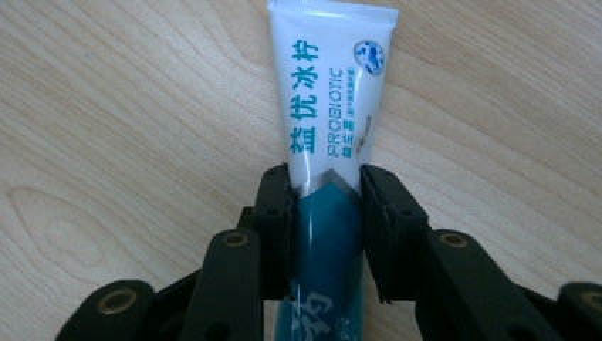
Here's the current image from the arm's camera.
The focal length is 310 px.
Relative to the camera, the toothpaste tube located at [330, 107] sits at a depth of 8.6 cm.
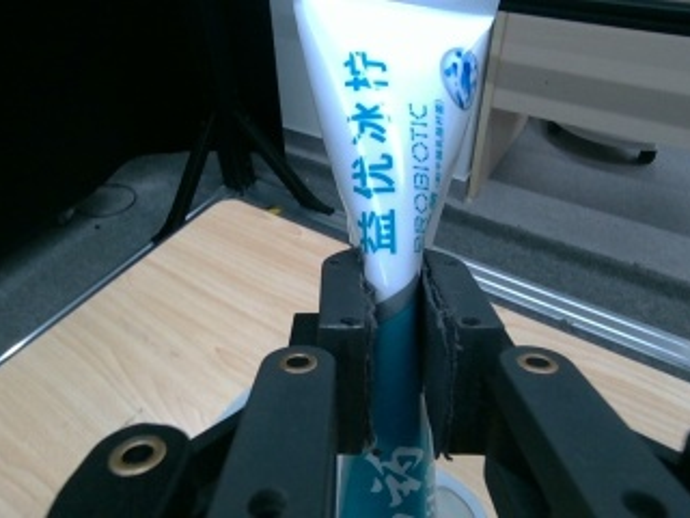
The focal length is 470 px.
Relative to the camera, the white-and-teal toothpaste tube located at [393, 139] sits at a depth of 9.0 cm.
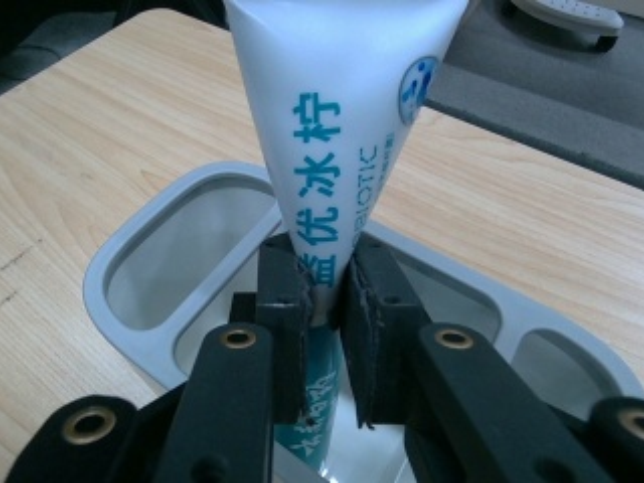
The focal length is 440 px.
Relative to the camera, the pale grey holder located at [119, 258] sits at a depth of 13.3 cm.
